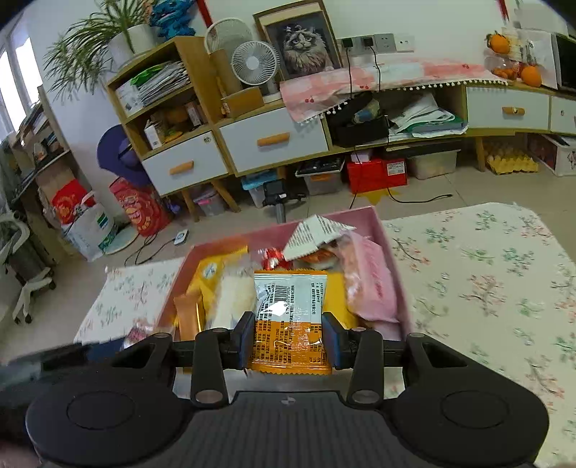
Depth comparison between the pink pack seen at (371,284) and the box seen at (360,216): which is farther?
box
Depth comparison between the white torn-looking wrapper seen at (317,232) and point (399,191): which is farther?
point (399,191)
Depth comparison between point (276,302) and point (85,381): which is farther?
point (276,302)
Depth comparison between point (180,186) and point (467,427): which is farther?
point (180,186)
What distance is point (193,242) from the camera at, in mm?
1081
